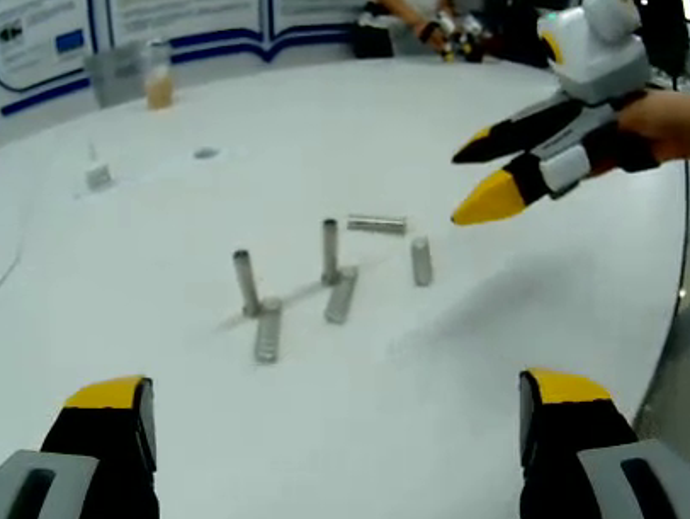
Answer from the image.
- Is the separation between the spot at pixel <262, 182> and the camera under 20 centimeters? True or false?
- False.
